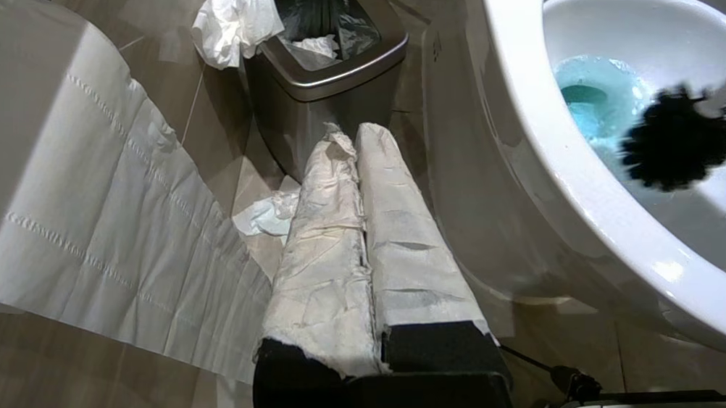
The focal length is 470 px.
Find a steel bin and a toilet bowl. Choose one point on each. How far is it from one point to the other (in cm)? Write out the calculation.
Steel bin: pixel (344, 72), depth ≈ 55.5 cm
Toilet bowl: pixel (517, 142), depth ≈ 38.7 cm
Difference in the image plane ≈ 15.8 cm
Depth difference = 55.5 - 38.7 = 16.8 cm
Total distance = √(difference in the image plane² + depth difference²) = √(15.8² + 16.8²) = 23.1 cm
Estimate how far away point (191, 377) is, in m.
0.585
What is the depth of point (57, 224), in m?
0.169
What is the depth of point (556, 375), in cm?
56.1
